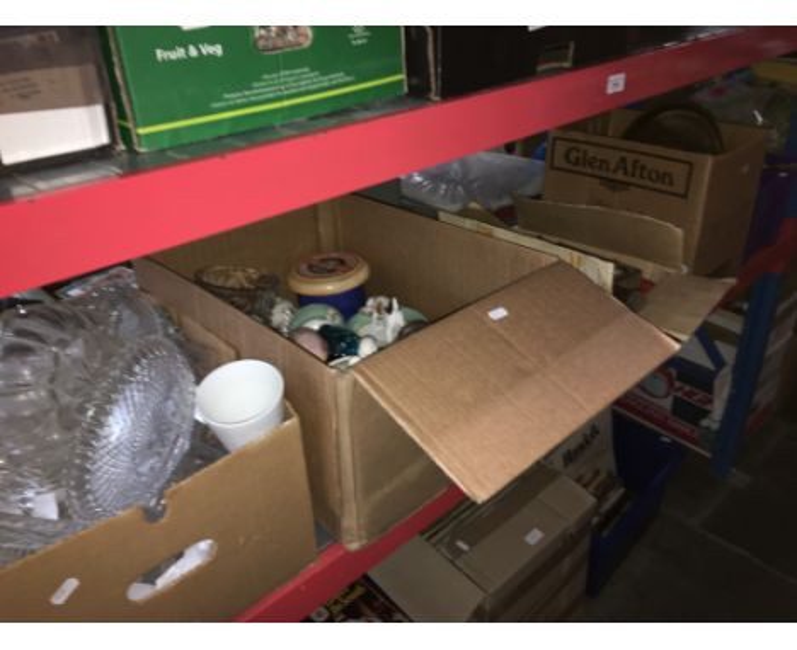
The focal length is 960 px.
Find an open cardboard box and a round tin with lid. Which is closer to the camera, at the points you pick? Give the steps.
Open cardboard box: at (438, 375), depth ≈ 101.8 cm
Round tin with lid: at (331, 279), depth ≈ 137.6 cm
Comparison: 101.8 < 137.6
Closer: open cardboard box
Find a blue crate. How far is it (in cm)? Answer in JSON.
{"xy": [644, 487], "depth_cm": 199.5}
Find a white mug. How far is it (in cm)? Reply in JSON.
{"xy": [240, 402], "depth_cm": 110.1}
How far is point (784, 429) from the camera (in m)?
2.385
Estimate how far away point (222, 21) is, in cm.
90.3
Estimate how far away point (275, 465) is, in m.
1.026
